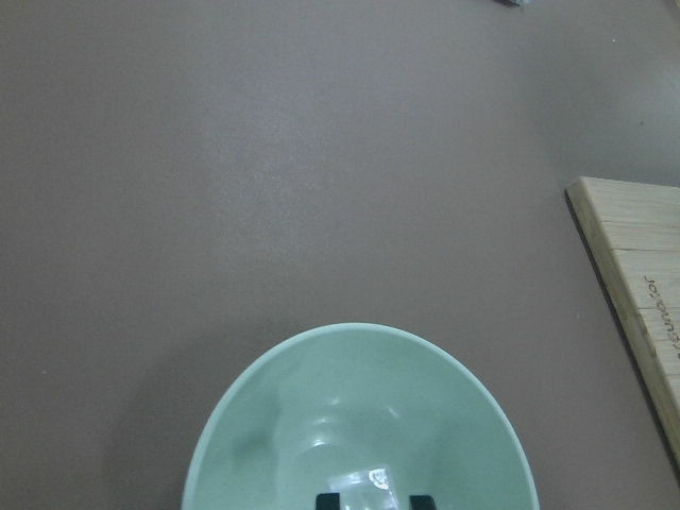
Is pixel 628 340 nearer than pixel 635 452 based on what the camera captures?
No

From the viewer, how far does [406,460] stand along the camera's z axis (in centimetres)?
22.9

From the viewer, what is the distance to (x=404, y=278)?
29.1 centimetres

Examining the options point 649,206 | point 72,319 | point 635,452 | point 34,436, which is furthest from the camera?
point 649,206

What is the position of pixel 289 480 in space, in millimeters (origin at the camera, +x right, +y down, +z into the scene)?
(-22, 97, 215)

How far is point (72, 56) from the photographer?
0.278 metres

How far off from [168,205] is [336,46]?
18.8 cm

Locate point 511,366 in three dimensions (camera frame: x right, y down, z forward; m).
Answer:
(0.100, 0.063, 0.290)

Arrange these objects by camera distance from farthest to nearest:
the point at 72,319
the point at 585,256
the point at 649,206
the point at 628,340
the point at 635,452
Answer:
the point at 649,206, the point at 585,256, the point at 628,340, the point at 635,452, the point at 72,319

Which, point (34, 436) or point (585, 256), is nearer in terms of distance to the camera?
point (34, 436)

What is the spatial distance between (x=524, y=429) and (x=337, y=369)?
125 millimetres

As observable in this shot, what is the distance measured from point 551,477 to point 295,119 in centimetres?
25.7

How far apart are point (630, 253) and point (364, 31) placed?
258 mm

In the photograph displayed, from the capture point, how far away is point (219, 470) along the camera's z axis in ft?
0.625

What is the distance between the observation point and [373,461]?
0.229 meters

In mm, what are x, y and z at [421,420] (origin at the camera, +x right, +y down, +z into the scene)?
(37, 75, 227)

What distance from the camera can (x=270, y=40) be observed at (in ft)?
1.122

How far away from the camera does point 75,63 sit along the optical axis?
0.277 metres

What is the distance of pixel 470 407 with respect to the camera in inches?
8.59

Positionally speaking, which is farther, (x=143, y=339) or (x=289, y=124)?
(x=289, y=124)

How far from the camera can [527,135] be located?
40.0 cm

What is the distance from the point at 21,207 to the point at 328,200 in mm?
157

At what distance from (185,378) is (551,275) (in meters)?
0.246
